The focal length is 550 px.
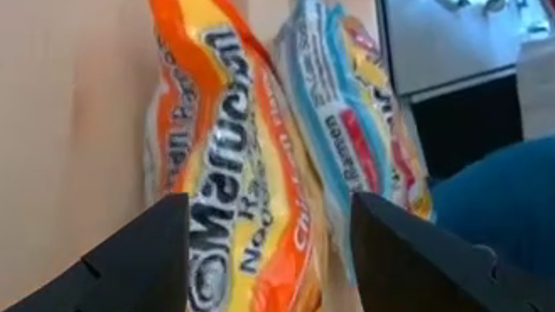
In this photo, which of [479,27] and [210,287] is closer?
[210,287]

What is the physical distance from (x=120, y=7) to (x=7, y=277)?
0.360 ft

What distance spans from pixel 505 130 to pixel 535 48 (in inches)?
11.98

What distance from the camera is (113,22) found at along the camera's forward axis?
7.97 inches

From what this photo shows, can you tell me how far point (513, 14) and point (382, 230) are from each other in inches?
164.58

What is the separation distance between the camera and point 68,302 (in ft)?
0.204

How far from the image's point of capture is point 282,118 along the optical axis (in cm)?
20.3

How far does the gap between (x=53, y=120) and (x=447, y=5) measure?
328.7 cm

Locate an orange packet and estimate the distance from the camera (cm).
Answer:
[231,235], 16.3 cm

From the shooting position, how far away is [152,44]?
0.709 feet

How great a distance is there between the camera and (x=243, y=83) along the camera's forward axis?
0.591 ft

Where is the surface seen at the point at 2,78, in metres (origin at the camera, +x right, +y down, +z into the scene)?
(-0.086, -0.024, 0.161)

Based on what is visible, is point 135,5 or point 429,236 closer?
point 429,236

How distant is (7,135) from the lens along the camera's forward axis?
159mm

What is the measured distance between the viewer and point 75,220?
0.172 m

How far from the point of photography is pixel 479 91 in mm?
2168

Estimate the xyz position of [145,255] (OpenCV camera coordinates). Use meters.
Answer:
(-0.019, 0.014, 0.076)

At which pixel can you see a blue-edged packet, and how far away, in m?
(360, 135), 0.239 m

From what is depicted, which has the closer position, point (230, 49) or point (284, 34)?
point (230, 49)
